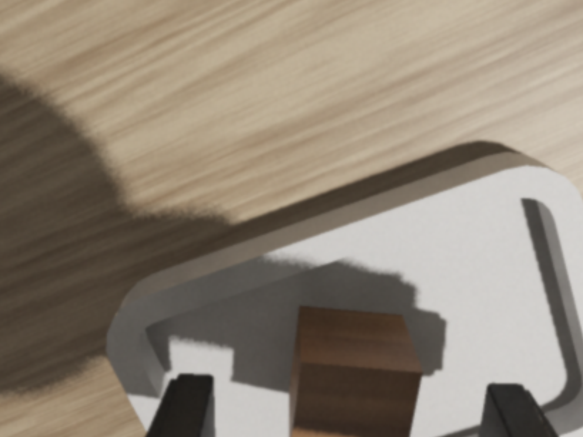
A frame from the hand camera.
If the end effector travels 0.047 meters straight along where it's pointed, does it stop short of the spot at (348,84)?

no

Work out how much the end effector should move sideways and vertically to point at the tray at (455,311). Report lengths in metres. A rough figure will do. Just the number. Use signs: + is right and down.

[0.02, -0.01]

